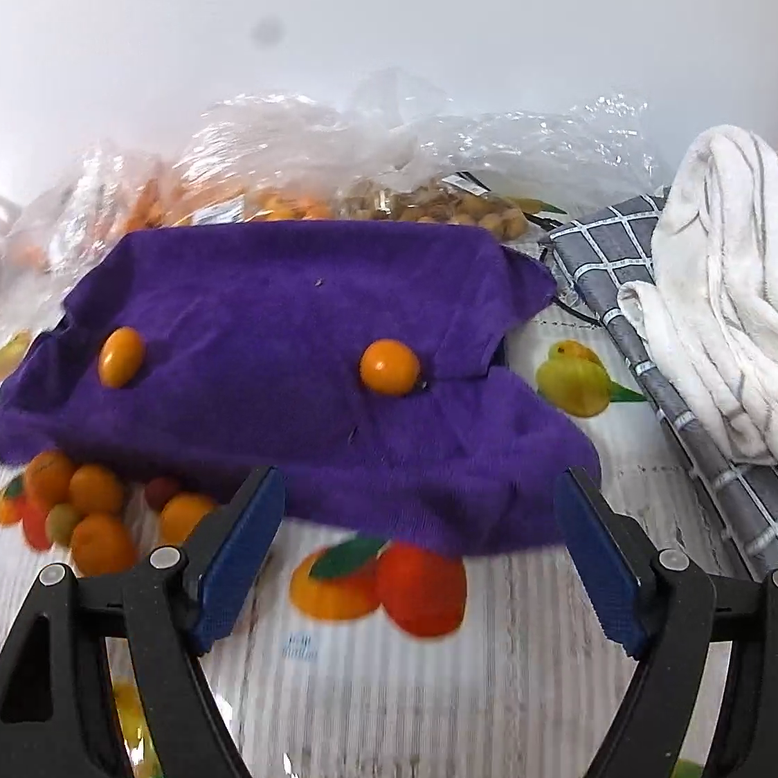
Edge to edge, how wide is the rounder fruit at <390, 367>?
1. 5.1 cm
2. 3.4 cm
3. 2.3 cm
2.
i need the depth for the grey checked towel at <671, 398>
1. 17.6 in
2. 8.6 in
2.
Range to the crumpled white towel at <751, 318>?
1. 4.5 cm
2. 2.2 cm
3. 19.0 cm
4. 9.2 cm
3.
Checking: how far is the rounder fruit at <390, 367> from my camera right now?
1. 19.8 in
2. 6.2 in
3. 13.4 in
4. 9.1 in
4.
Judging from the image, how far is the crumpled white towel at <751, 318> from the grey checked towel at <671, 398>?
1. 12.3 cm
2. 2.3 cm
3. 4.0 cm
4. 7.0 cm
4.
